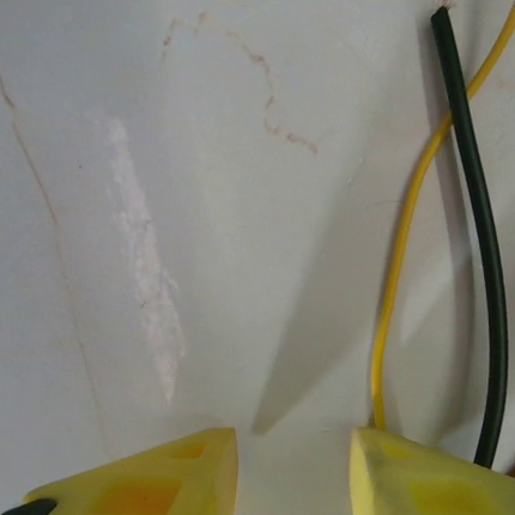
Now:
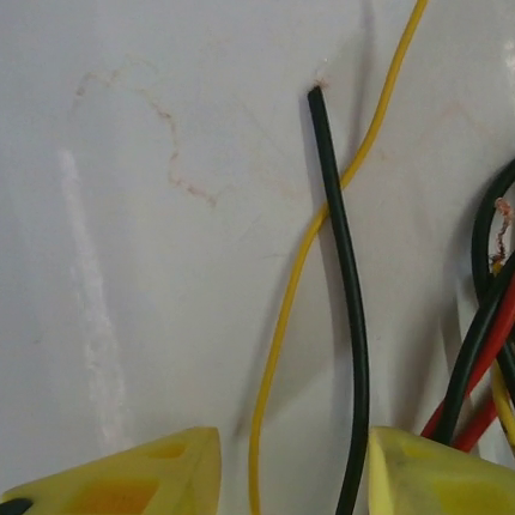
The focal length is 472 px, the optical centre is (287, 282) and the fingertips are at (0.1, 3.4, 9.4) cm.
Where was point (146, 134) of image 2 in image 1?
[238, 81]
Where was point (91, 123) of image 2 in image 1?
[179, 74]
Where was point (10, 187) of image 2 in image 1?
[102, 149]
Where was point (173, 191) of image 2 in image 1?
[270, 140]
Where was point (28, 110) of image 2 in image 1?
[114, 66]
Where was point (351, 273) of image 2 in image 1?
[487, 222]
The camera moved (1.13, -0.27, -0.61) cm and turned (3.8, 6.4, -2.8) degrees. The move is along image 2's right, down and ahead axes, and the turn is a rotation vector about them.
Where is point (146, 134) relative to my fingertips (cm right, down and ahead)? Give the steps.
Match in image 1: (238, 81)
Lens distortion: small
With the camera's turn undone = (238, 81) rotated by (-3.8, -6.4, 2.8) degrees = (195, 111)
Shift in x = 195 - 146 = 49 px
Pixels from centre = 195 - 287 = -92 px
Depth = (focal length · move right - pixels from centre · move ahead) / shift = (472 · 1.13 - (-92) · (-0.61)) / 49 = (533.36 - 56.12) / 49 = 477.24 / 49 = 9.7 cm
Right of the camera = (x - centre x) · depth / focal length = (146 - 287) · 9.7 / 472 = -2.9 cm
Down from the camera = (y - centre y) · depth / focal length = (134 - 282) · 9.7 / 472 = -3.0 cm
From the fingertips = (right, down, depth) - fingertips = (-2.9, -3.0, 9.7) - (0.1, 3.4, 9.4) = (-3.0, -6.4, 0.3) cm
Is that point where the fingertips would close? no
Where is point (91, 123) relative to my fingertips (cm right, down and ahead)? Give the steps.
Match in image 1: (179, 74)
Lens distortion: small
With the camera's turn undone = (179, 74) rotated by (-3.8, -6.4, 2.8) degrees = (135, 98)
Shift in x = 135 - 91 = 44 px
Pixels from centre = 135 - 287 = -152 px
Depth = (focal length · move right - pixels from centre · move ahead) / shift = (472 · 1.13 - (-152) · (-0.61)) / 44 = (533.36 - 92.72) / 44 = 440.64 / 44 = 10.0 cm
Right of the camera = (x - centre x) · depth / focal length = (91 - 287) · 10.0 / 472 = -4.2 cm
Down from the camera = (y - centre y) · depth / focal length = (123 - 282) · 10.0 / 472 = -3.4 cm
From the fingertips = (right, down, depth) - fingertips = (-4.2, -3.4, 10.0) - (0.1, 3.4, 9.4) = (-4.3, -6.8, 0.6) cm
Is that point where the fingertips would close? no
